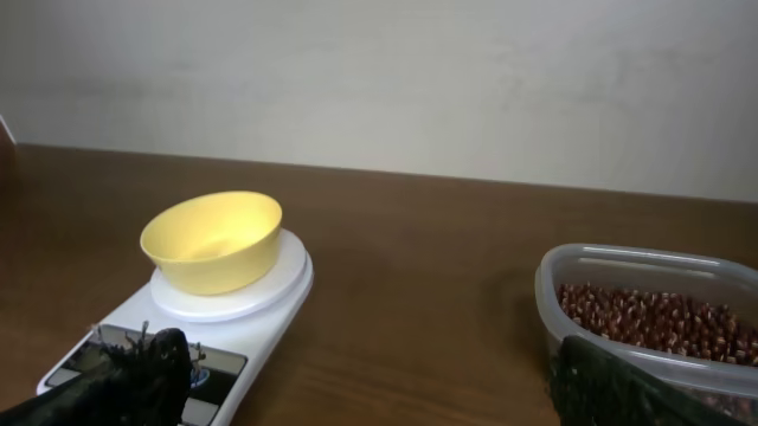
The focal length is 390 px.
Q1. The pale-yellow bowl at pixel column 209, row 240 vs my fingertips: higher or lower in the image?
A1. The pale-yellow bowl at pixel column 209, row 240 is higher in the image.

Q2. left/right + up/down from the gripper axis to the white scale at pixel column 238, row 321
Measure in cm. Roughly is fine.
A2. The in-plane displacement from the gripper axis to the white scale at pixel column 238, row 321 amounts to 12 cm to the left and 14 cm down.

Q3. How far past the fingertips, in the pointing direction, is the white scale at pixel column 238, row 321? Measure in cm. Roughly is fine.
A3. I'd say 18 cm.

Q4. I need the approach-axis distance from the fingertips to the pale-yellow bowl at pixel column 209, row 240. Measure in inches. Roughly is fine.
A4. 11 in along the approach axis.

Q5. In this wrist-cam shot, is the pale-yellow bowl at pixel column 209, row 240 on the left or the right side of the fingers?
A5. Going by the photo, left.

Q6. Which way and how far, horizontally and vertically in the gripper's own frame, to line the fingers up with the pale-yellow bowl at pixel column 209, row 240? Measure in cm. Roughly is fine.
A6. Move 17 cm to the left and 12 cm down.

